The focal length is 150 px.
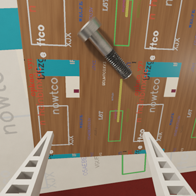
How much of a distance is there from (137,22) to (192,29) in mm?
100

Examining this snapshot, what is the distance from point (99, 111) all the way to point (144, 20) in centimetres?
17.4

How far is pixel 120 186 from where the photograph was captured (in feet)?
4.814

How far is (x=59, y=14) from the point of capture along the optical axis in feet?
0.749

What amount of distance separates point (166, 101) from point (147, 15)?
0.161 m

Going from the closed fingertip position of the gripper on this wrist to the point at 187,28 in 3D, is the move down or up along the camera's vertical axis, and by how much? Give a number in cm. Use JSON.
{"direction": "up", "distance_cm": 15.1}

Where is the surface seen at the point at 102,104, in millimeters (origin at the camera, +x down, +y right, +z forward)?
(12, 9, 283)

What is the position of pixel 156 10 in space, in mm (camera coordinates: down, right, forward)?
(-142, 94, 243)

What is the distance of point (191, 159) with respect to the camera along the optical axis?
0.355 m

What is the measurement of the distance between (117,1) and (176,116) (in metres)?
0.243

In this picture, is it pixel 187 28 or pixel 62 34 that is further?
pixel 187 28

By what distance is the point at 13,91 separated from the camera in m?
0.256

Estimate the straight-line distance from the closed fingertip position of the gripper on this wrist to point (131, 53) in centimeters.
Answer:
17.5

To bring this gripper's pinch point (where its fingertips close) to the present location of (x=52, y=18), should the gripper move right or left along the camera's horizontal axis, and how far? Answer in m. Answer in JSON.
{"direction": "left", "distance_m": 0.070}

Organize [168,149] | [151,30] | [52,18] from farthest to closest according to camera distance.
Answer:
[168,149] > [151,30] > [52,18]

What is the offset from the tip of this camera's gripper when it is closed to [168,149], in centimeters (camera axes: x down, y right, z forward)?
(8.3, 15.7, 20.0)

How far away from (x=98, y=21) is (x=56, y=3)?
0.237 feet

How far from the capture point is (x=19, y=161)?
0.982 feet

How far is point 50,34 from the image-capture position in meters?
0.235

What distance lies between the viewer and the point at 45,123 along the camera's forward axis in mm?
280

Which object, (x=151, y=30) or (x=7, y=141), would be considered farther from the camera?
(x=7, y=141)

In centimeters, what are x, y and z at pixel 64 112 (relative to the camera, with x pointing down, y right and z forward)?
(2.8, -6.2, 27.9)

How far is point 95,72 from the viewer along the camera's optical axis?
26.2cm

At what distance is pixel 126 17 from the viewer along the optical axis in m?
0.241

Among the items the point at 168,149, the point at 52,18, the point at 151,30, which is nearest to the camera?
the point at 52,18

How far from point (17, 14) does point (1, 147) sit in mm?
237
